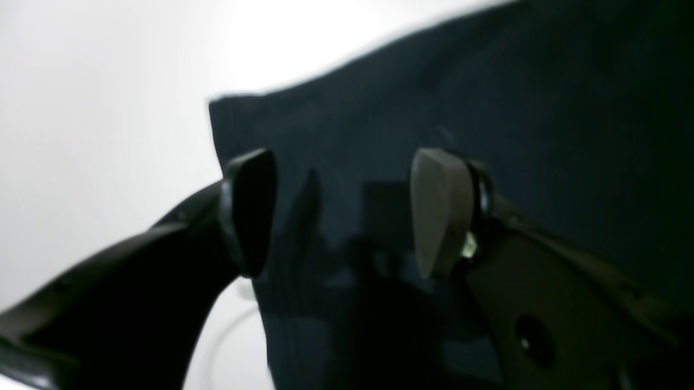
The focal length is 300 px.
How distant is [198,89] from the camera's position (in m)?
0.20

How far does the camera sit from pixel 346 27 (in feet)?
0.55

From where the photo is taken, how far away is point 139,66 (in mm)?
212

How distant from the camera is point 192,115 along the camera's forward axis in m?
0.20

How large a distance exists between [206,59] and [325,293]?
173mm

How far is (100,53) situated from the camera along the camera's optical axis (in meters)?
0.22

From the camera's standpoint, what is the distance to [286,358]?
19.3 centimetres

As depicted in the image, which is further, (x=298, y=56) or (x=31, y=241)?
(x=31, y=241)

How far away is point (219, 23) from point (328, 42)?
80 mm

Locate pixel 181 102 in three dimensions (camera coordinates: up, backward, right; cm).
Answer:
(6.7, -20.4, -11.9)

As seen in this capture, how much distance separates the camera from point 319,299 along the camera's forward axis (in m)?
0.18

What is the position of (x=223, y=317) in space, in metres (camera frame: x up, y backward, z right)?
(-0.082, -0.203, -0.089)

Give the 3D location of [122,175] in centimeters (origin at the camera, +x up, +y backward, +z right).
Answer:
(1.7, -22.1, -17.5)

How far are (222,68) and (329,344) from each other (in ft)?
0.63

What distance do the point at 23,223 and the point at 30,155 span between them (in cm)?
6.2

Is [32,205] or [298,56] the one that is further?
[32,205]

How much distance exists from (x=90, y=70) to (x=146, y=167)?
93 mm

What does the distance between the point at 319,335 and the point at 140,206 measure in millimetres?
162

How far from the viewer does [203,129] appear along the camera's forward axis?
200 millimetres

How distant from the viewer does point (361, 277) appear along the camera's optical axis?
0.18 meters
